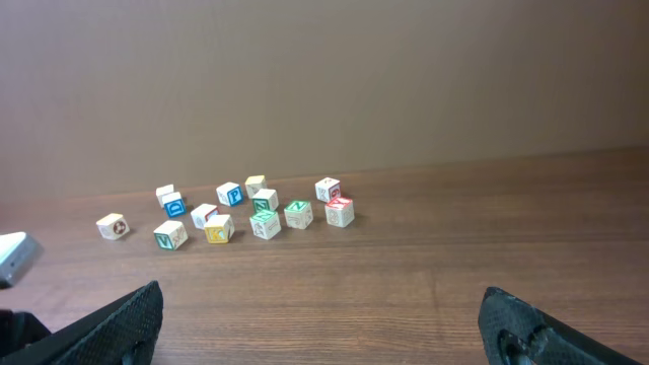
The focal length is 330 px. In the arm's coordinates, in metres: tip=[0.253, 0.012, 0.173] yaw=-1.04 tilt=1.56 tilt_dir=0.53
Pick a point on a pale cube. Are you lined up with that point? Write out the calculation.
Pale cube: at (169, 233)
Going straight down, the gripper lands: below the image
Error right in the image ≈ -0.240 m
Error up in the image ≈ 0.316 m
Image right, in the arm's axes = (cos(yaw), sin(yaw)) = (cos(-1.04), sin(-1.04)) = (0.506, -0.862)
Image up, in the arm's axes = (-sin(yaw), cos(yaw)) = (0.862, 0.506)
Move = error right * image right + error up * image up = -0.240 * (0.506, -0.862) + 0.316 * (0.862, 0.506) = (0.151, 0.367) m
Goal = tip + move = (0.253, 0.012) + (0.151, 0.367) = (0.404, 0.379) m
Distance to move = sqrt(0.151^2 + 0.367^2) = 0.397 m
Lined up (within 0.02 m)? 0.397 >= 0.02, so no
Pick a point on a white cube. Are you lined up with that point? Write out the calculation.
White cube: at (265, 221)
Going straight down, the gripper lands: below the image
Error right in the image ≈ -0.103 m
Error up in the image ≈ 0.319 m
Image right, in the arm's axes = (cos(yaw), sin(yaw)) = (cos(-1.04), sin(-1.04)) = (0.506, -0.862)
Image up, in the arm's axes = (-sin(yaw), cos(yaw)) = (0.862, 0.506)
Move = error right * image right + error up * image up = -0.103 * (0.506, -0.862) + 0.319 * (0.862, 0.506) = (0.223, 0.250) m
Goal = tip + move = (0.253, 0.012) + (0.223, 0.250) = (0.476, 0.262) m
Distance to move = sqrt(0.223^2 + 0.250^2) = 0.335 m
Lined up (within 0.02 m)? 0.335 >= 0.02, so no
